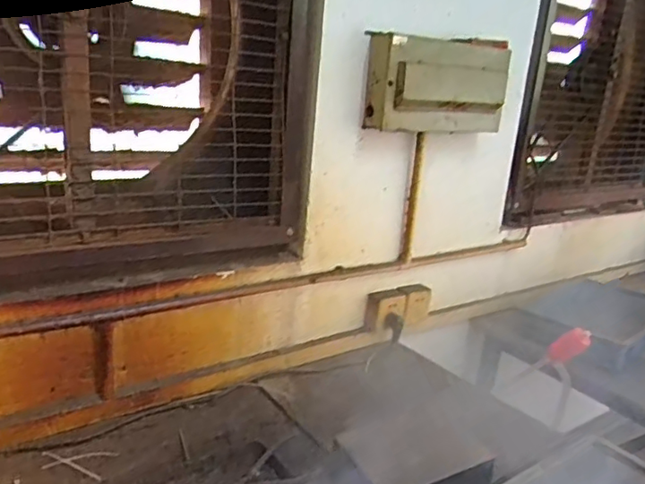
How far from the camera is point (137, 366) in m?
1.038

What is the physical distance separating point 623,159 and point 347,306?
4.248ft

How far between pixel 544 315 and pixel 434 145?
54.8 centimetres

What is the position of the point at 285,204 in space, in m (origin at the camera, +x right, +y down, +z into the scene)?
(-0.075, -0.075, 1.147)

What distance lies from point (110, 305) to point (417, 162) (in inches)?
28.63

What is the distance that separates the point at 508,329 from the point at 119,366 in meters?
1.071

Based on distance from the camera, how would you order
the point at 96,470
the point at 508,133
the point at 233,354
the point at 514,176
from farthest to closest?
the point at 514,176 → the point at 508,133 → the point at 233,354 → the point at 96,470

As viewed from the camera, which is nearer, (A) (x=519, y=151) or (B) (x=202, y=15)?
(B) (x=202, y=15)

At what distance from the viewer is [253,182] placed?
3.748ft

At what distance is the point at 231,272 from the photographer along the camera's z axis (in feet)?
3.641

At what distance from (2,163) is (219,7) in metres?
0.568

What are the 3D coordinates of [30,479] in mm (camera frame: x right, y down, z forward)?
(-436, 355, 849)

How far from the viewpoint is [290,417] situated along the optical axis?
110.4 centimetres

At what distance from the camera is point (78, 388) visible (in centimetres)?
98.3

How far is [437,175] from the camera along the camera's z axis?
4.871ft

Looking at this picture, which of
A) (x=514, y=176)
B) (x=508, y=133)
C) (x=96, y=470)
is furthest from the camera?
(x=514, y=176)

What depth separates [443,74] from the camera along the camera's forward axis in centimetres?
119.5

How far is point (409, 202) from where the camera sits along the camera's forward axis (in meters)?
1.331

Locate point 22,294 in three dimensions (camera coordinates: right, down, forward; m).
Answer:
(-0.477, 0.083, 0.905)

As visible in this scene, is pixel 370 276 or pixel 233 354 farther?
pixel 370 276

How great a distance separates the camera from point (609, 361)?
1.358m

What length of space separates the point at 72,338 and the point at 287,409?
0.423m

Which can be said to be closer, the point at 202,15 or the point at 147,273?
the point at 147,273
